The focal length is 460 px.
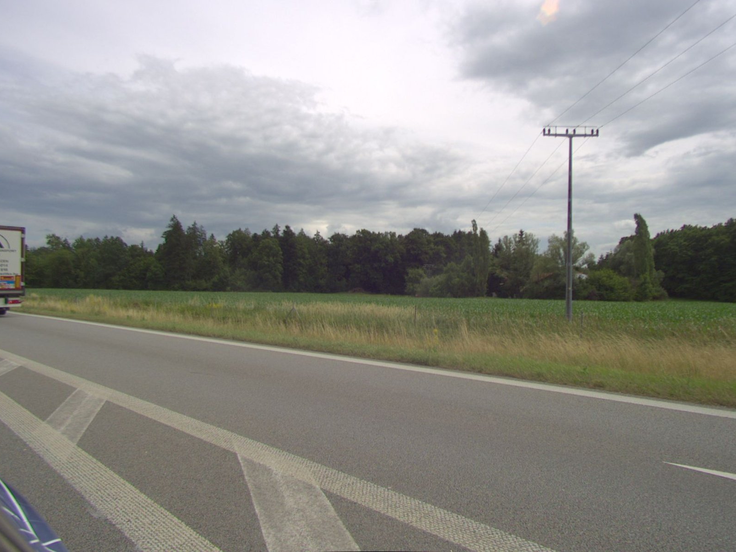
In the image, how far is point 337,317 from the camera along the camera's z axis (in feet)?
63.1

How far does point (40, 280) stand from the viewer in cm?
2013

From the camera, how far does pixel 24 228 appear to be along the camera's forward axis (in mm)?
19825

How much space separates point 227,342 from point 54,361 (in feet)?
12.4

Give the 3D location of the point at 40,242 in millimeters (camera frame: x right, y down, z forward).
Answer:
(-14189, -1423, 20199)

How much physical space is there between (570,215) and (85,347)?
84.3 feet

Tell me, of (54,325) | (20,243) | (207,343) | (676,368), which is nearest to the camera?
(676,368)

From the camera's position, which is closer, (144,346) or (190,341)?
(144,346)

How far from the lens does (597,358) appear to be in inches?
347

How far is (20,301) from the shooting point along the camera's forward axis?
19753 millimetres

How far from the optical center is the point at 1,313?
22046 millimetres

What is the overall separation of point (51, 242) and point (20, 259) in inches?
52.5

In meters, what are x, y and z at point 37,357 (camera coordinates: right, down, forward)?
(-6.71, 1.60, 9.47)

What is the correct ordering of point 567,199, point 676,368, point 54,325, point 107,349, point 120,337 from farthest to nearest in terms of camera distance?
point 567,199
point 54,325
point 120,337
point 107,349
point 676,368

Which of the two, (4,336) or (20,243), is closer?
(4,336)

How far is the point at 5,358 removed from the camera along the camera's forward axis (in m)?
9.34

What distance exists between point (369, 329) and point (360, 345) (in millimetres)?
4975

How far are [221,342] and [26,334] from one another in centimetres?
720

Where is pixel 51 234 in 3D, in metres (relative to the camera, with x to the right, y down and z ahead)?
(-13.80, -1.76, 20.33)

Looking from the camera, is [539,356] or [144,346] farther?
[539,356]

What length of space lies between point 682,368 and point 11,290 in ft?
76.7

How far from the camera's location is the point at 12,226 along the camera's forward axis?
19.6 m

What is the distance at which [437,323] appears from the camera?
66.1 feet
